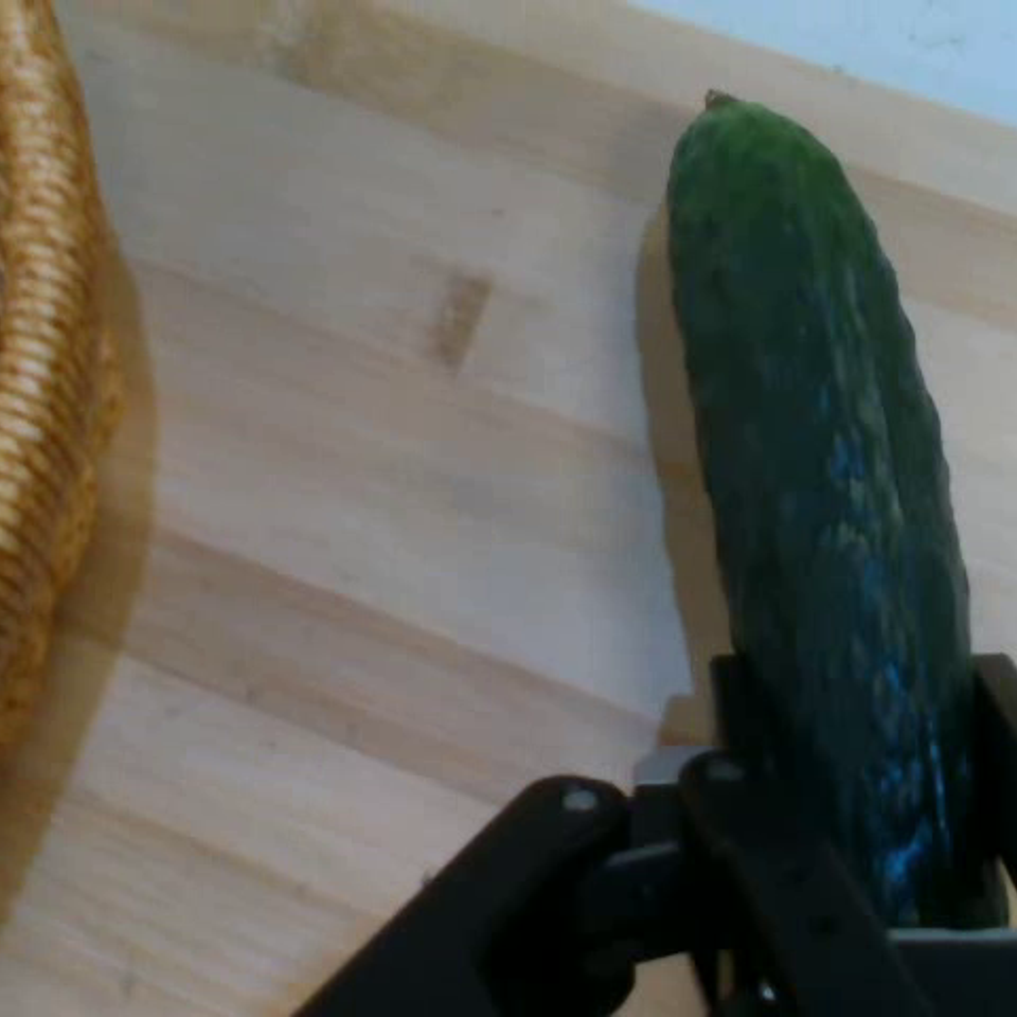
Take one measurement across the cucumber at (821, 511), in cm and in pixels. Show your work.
Actual size ≈ 3.2 cm
Endpoints: (713, 525), (949, 496)
Size in the image = √((949 - 713)² + (525 - 496)²) = 238 px
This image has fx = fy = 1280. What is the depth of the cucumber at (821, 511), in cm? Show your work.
Depth = focal length · actual size / size in the image = 1280 · 3.2 / 238 = 17.2 cm
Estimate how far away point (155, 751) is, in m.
0.228
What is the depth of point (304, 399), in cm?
24.9
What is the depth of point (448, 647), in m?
0.232
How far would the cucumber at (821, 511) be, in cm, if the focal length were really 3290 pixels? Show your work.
Depth = focal length · actual size / size in the image = 3290 · 3.2 / 238 = 44.2 cm
